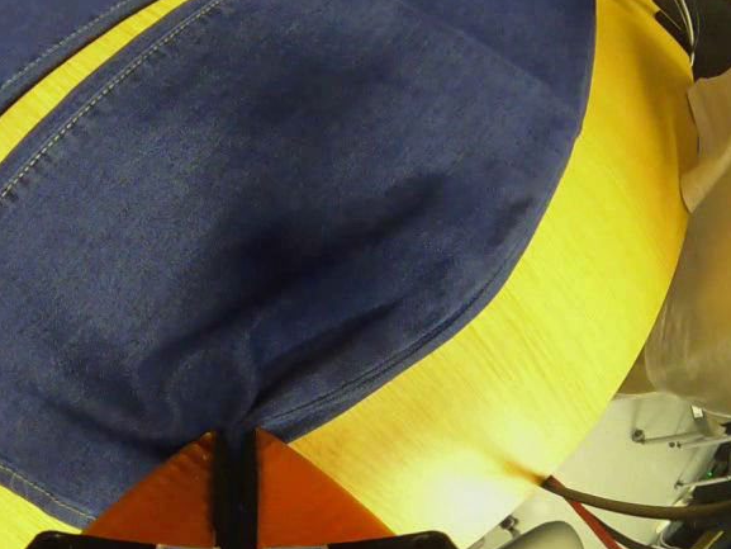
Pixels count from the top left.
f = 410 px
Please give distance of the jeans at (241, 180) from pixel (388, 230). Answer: 5.4 cm.
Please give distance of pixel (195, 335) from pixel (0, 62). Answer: 17.3 cm.
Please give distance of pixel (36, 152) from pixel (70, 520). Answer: 16.6 cm.
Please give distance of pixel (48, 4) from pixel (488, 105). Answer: 22.2 cm.
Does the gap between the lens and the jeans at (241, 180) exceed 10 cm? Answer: Yes.
